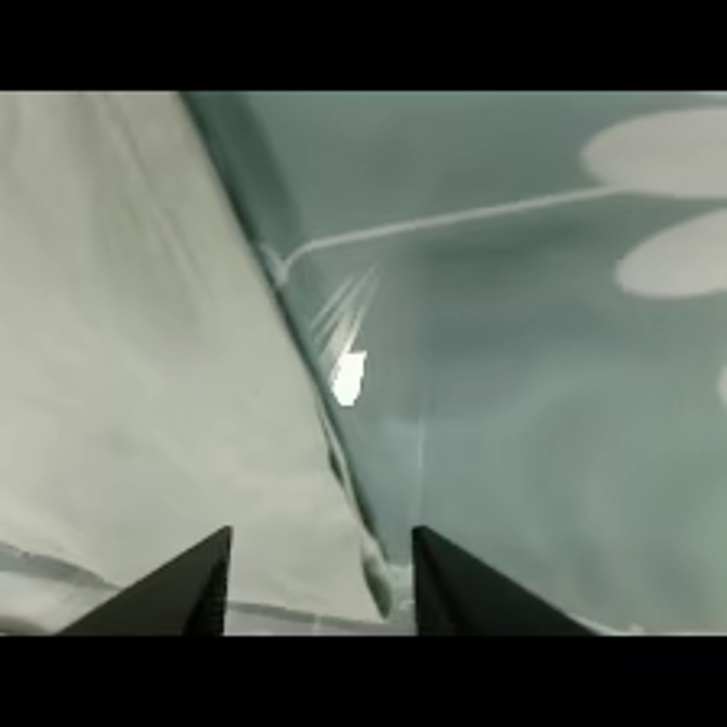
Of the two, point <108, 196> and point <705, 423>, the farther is point <108, 196>.
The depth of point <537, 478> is 188 millimeters.
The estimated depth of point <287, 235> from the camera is 170 millimeters.
